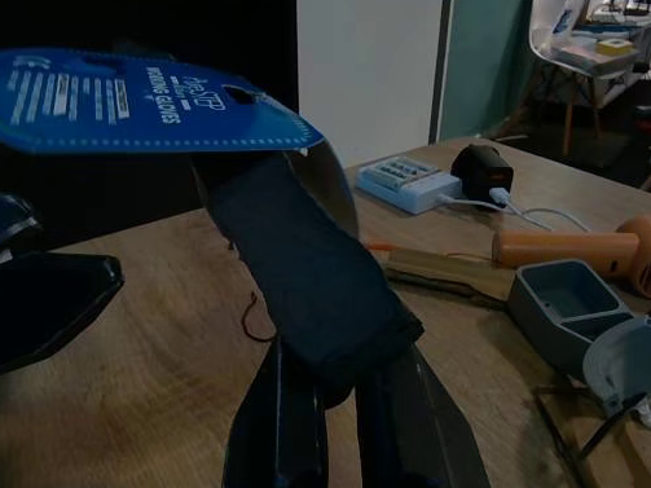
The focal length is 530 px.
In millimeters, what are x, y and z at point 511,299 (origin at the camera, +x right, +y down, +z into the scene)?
(132, 39, 381)

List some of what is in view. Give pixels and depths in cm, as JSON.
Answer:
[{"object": "black strip", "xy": [311, 277], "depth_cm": 8.5}]

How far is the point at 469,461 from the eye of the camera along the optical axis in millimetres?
70

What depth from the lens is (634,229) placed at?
42.4 centimetres

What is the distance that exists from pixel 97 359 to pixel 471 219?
0.375 meters

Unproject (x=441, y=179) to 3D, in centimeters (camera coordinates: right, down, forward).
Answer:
(12.1, -6.8, 55.7)

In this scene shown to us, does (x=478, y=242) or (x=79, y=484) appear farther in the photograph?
(x=478, y=242)

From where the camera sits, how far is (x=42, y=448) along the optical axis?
0.917ft

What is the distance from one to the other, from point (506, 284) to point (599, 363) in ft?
0.433

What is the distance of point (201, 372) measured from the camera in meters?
0.335

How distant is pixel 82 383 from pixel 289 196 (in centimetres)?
28.8

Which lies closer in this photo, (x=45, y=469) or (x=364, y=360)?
(x=364, y=360)

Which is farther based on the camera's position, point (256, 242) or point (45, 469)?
point (45, 469)

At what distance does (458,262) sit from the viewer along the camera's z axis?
1.421 ft

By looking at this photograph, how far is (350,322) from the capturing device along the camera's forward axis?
78 millimetres

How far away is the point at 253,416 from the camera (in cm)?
7.5

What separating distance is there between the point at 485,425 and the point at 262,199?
25.3 centimetres

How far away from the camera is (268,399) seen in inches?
3.01
